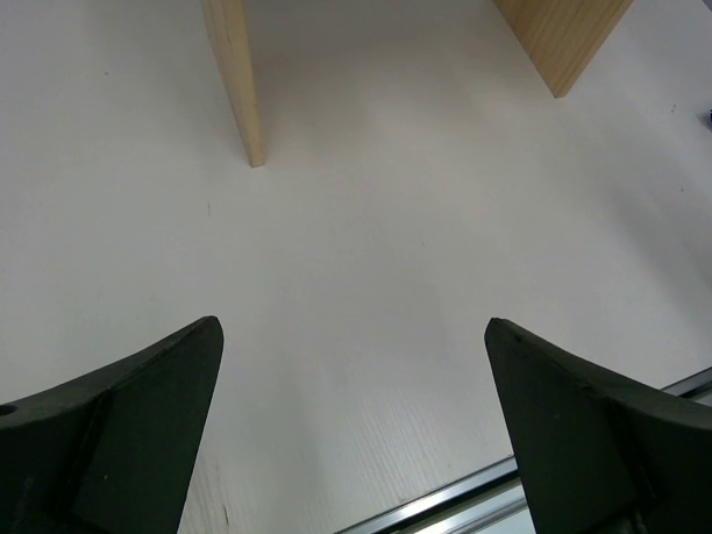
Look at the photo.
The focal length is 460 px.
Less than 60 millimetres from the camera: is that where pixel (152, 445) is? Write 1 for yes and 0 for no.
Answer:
0
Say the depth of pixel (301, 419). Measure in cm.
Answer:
38.9 centimetres.
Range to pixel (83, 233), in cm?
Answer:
43.5 centimetres.
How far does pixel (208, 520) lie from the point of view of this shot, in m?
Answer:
0.353 metres.
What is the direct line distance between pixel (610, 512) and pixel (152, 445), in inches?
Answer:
3.6 inches.
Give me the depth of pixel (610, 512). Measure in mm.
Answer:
78 millimetres.
